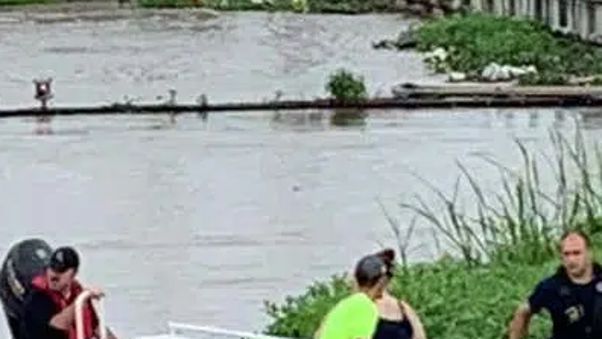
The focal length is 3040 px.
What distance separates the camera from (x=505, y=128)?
40377mm

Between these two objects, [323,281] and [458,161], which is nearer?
[323,281]

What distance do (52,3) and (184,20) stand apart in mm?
9244

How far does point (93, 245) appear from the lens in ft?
95.2

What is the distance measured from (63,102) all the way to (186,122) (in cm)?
373

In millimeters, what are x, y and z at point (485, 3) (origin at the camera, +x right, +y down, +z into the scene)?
(3474, -3118, 57541)

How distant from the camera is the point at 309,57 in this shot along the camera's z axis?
53601 mm

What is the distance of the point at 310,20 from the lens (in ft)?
208

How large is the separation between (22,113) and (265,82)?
6.02 meters

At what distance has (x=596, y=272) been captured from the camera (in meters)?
16.6

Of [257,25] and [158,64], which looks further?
[257,25]

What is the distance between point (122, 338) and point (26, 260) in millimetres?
2880

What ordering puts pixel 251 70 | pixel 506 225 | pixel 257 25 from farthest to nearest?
pixel 257 25
pixel 251 70
pixel 506 225

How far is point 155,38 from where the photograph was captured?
5956 cm

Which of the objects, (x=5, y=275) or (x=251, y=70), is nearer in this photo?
(x=5, y=275)

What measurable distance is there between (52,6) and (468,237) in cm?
4758

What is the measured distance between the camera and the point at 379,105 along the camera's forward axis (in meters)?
43.5

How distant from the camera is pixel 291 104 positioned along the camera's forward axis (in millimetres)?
43777

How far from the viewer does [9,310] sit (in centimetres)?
1916

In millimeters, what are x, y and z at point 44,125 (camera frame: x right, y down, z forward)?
(-3577, -617, 42414)

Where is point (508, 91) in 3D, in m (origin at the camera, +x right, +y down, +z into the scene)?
(2.99, -1.12, 44.09)

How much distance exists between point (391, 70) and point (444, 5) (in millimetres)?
12433

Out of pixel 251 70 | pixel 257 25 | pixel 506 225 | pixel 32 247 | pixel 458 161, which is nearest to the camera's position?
pixel 32 247
